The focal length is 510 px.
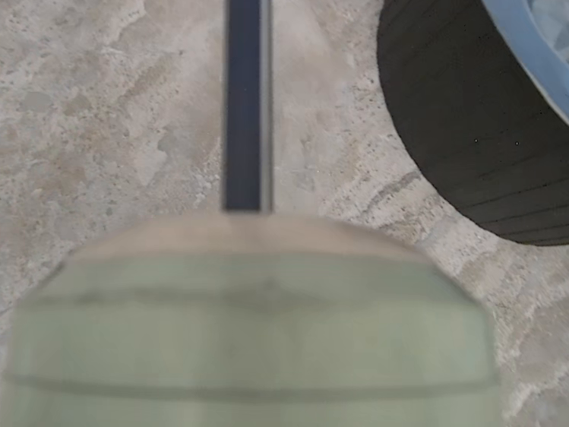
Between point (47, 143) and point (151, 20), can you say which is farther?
point (151, 20)

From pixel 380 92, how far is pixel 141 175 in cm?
13.9

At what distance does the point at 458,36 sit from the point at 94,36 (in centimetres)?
16.4

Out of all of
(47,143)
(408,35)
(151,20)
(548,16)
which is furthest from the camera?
(408,35)

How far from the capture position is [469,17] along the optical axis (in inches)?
8.40

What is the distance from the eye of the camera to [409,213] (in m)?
0.271

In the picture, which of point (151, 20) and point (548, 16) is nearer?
point (548, 16)

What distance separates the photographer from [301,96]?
0.261 m

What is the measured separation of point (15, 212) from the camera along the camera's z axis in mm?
197

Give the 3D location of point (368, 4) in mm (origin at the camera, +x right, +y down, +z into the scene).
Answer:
(48, -115, 292)

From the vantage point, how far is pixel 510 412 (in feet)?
0.883

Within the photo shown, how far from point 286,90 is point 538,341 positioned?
0.180m

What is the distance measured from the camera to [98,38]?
8.84 inches

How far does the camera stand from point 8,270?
0.631 feet

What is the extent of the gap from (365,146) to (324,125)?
2.5cm

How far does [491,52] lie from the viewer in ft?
0.683

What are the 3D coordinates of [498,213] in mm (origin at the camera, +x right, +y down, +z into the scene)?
(107, -1, 269)

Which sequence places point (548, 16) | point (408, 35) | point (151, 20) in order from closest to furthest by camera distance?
point (548, 16), point (151, 20), point (408, 35)

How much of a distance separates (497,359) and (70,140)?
0.228m

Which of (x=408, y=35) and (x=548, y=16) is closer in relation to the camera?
(x=548, y=16)

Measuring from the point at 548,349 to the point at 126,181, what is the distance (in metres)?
0.231

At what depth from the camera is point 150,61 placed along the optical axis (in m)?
0.232

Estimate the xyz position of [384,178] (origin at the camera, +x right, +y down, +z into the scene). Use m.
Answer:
(0.050, -0.018, 0.269)
